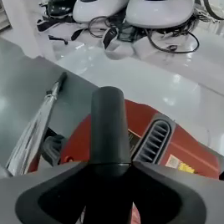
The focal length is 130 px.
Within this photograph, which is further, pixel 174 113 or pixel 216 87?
pixel 174 113

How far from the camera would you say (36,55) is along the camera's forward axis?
1.07 meters

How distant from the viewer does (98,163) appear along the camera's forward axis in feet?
0.32

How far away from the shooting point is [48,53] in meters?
1.13

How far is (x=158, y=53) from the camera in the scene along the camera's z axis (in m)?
0.45

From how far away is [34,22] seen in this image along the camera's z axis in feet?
2.73

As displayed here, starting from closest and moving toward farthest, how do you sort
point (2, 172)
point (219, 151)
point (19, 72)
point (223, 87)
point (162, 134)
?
point (2, 172) < point (162, 134) < point (223, 87) < point (219, 151) < point (19, 72)

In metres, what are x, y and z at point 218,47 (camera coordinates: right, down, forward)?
(0.562, -0.320, 0.491)

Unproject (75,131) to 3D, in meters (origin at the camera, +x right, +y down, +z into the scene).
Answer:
(-0.056, 0.031, 0.192)

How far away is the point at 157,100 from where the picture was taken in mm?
882

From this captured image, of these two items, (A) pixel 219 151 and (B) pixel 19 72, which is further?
(B) pixel 19 72

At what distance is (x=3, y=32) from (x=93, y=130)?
4291mm

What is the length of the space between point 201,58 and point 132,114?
18.37 inches

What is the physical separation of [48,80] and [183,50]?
2.939 ft

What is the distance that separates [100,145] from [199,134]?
0.85 m

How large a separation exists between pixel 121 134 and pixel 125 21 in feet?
1.91

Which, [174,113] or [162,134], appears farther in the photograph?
[174,113]

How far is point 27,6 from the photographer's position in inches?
27.32

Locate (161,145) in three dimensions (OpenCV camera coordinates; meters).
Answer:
(0.058, 0.040, 0.142)

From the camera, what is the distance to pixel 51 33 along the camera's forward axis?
0.73 m

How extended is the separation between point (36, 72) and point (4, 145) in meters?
0.63

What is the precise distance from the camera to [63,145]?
215mm

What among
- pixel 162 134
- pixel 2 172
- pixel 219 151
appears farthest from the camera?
pixel 219 151
